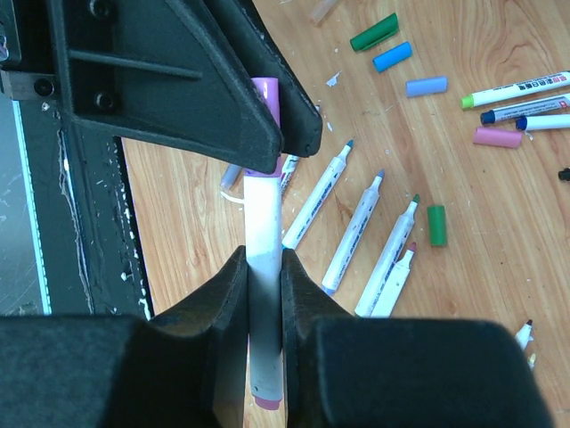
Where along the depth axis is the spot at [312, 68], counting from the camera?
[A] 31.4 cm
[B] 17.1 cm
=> [A]
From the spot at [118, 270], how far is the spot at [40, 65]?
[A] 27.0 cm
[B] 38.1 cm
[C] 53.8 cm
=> [A]
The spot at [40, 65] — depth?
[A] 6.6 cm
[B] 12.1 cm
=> [B]
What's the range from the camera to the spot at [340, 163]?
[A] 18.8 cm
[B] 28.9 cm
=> [B]
